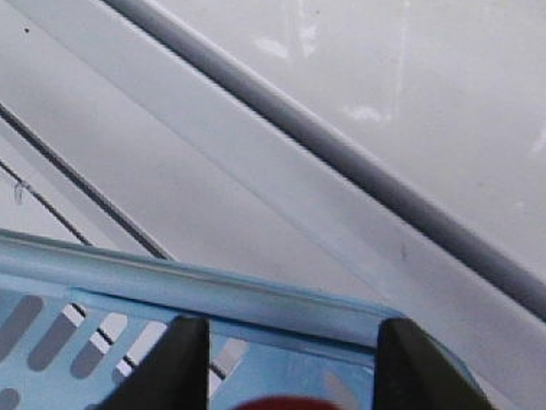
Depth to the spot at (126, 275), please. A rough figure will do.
approximately 170 mm
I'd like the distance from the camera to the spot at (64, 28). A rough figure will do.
approximately 256 mm
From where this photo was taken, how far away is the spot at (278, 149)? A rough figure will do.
approximately 210 mm
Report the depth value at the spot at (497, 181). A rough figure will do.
approximately 191 mm
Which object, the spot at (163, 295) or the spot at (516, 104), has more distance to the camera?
the spot at (516, 104)
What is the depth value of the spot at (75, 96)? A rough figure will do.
approximately 609 mm
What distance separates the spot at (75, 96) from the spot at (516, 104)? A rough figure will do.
approximately 473 mm
